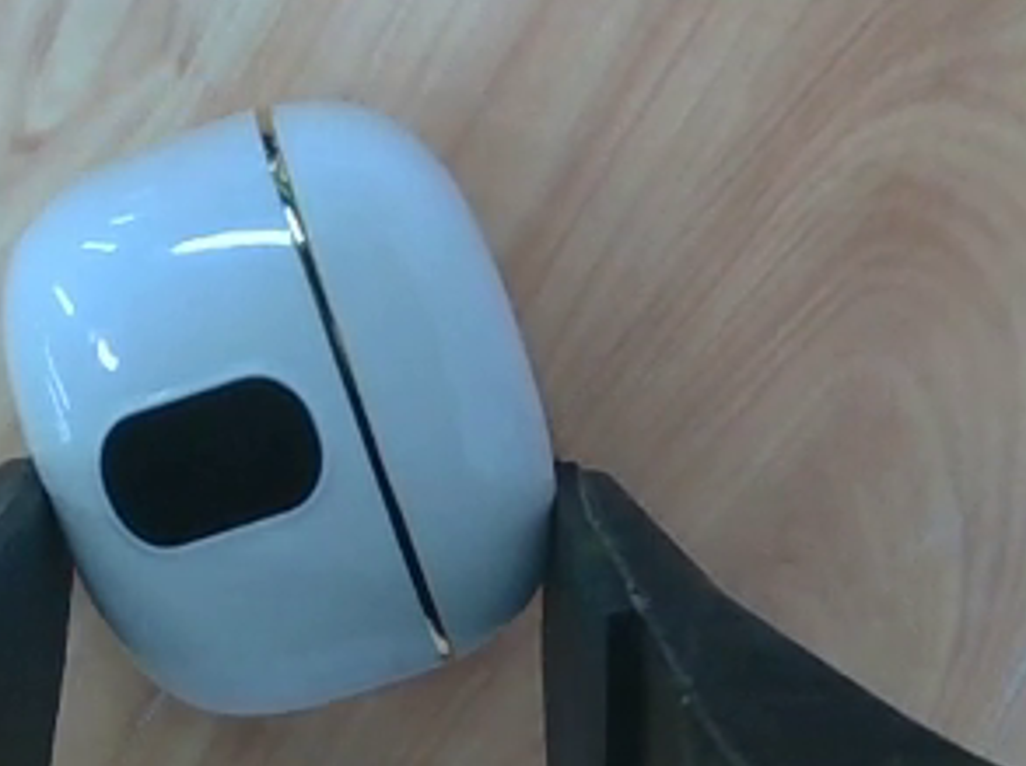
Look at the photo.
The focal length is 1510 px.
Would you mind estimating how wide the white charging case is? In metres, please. Roughly 0.042 m
